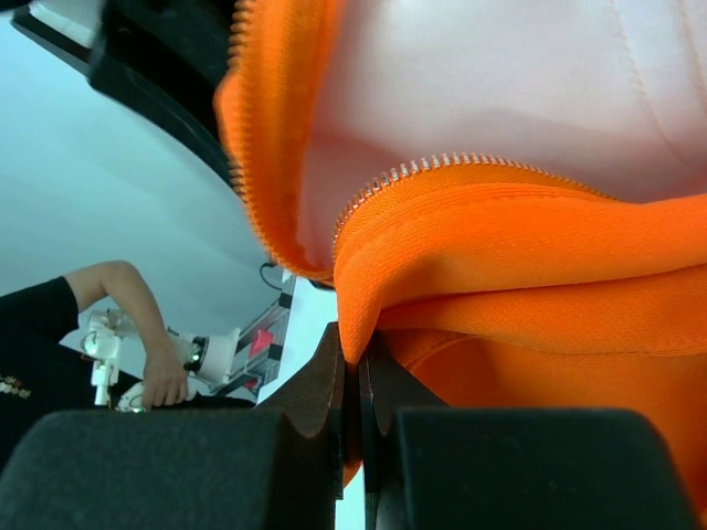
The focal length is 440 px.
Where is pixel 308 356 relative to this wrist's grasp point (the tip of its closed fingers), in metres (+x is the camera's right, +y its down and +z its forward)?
(-0.082, 0.116, 0.550)

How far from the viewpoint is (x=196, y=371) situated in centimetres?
106.0

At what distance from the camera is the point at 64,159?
1.031m

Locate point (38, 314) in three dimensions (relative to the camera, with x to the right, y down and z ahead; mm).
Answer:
(-721, 97, 957)

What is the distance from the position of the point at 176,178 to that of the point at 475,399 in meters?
1.124

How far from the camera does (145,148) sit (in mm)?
1022

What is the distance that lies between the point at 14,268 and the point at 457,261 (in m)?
1.643

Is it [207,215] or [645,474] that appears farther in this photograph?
[207,215]

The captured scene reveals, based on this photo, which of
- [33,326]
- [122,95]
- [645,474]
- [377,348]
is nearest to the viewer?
[645,474]

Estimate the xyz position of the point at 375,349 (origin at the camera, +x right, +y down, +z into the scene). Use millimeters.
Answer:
(4, 21, 114)

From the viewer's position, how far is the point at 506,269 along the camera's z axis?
9.7 centimetres

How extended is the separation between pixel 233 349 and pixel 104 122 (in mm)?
597

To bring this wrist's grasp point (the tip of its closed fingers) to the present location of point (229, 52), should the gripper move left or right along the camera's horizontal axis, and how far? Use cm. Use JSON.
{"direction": "left", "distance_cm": 4.1}

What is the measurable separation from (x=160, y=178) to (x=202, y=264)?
1.232 feet

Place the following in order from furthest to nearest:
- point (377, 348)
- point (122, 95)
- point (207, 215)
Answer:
point (207, 215) → point (122, 95) → point (377, 348)

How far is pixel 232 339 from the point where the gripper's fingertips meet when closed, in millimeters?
1022

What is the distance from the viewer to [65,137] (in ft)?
3.218

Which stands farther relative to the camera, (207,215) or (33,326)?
(207,215)

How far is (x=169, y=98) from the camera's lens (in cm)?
16.1

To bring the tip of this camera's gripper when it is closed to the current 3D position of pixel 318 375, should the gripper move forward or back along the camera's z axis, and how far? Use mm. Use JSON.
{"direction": "back", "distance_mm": 53}

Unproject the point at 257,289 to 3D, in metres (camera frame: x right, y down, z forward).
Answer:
(-0.366, 0.068, 1.539)

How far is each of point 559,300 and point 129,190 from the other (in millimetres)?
1238

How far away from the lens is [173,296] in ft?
5.028

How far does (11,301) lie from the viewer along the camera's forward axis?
0.950 meters

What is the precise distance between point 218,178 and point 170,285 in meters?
0.551

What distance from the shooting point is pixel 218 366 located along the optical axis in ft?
3.475

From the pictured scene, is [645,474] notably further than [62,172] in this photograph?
No
